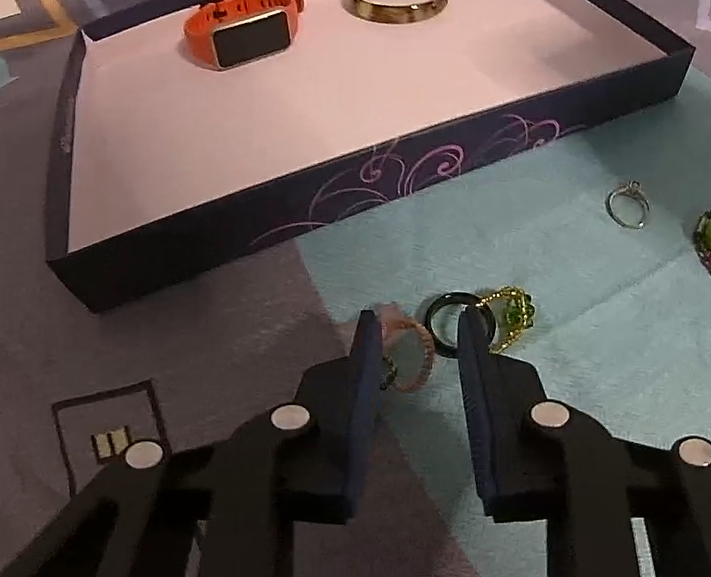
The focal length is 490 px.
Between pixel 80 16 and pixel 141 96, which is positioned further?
pixel 80 16

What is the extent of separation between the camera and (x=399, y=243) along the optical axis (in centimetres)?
16.9

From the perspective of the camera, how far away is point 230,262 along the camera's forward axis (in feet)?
0.554

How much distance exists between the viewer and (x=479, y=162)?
17.9cm

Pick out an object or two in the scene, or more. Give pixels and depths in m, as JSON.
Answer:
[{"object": "soft blanket", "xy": [690, 387], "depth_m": 0.128}]

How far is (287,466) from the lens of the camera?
0.076 m

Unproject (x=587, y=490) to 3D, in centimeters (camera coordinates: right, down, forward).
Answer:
(3.2, 3.1, 6.1)

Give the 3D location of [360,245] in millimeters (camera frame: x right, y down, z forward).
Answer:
(2, -15, 170)

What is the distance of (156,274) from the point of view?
0.516 ft

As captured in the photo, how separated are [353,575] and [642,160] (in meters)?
0.194

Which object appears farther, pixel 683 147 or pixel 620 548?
pixel 683 147

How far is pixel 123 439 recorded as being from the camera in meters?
0.136

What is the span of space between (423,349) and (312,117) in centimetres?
11.9

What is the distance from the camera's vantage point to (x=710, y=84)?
0.677 feet

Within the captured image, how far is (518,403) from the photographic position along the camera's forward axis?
0.283ft

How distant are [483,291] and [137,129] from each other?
0.175 m

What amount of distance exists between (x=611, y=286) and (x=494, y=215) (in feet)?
0.166

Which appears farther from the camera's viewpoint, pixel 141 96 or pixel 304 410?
pixel 141 96
